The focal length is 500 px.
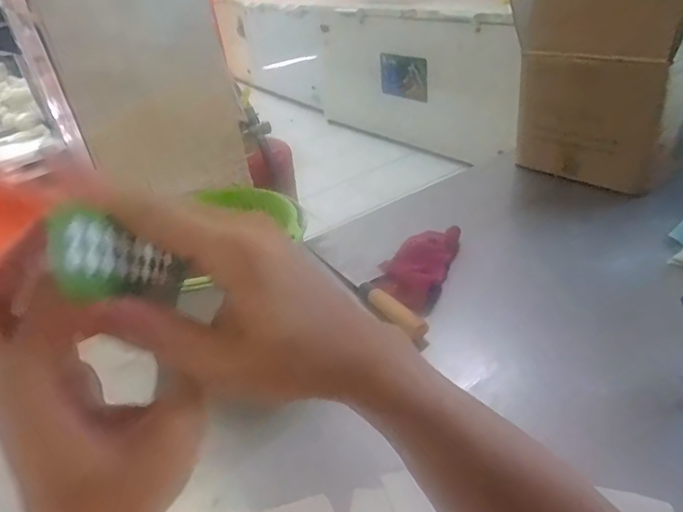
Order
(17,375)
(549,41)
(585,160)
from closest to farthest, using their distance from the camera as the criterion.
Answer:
(17,375), (585,160), (549,41)

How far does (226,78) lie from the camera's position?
69.8 centimetres

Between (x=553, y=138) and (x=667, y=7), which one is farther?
(x=553, y=138)

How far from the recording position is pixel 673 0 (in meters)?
0.715

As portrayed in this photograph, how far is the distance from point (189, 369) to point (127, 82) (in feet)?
1.798

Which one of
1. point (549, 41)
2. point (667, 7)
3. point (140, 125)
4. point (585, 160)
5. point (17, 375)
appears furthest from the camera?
point (549, 41)

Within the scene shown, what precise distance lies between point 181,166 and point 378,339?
561 mm

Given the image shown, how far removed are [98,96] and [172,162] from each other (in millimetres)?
124

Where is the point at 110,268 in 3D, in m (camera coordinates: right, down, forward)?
(-0.090, 0.005, 0.194)

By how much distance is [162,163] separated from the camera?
27.45 inches

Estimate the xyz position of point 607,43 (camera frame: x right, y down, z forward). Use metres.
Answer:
(0.506, -0.403, 0.950)

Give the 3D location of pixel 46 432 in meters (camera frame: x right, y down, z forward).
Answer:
(-0.112, 0.067, 0.189)

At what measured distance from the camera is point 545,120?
99.4 centimetres

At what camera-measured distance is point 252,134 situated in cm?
84.4

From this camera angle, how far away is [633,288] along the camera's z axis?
29.08 inches

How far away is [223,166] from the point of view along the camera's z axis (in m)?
0.748

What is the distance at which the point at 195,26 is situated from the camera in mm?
651

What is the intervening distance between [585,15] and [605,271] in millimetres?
541

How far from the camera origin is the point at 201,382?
0.691ft

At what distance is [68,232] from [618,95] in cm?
93.0

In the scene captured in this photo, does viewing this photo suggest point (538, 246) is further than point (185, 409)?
Yes

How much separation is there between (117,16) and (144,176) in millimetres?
199
